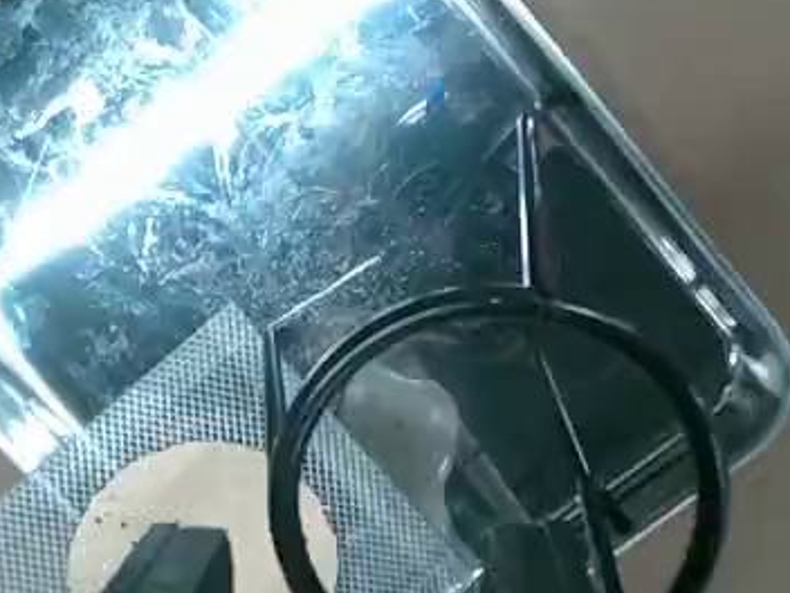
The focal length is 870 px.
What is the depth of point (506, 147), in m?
0.259
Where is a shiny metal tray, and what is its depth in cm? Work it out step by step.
Pixel: (200, 68)
Endpoints: (5, 451), (530, 18)
Size in the image = √((530 − 5)² + (451 − 18)²) = 681 px
Actual size ≈ 20.9 cm
Depth = focal length × actual size ÷ size in the image = 870 × 20.9 ÷ 681 = 26.7 cm
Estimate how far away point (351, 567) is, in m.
0.284
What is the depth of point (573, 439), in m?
0.278
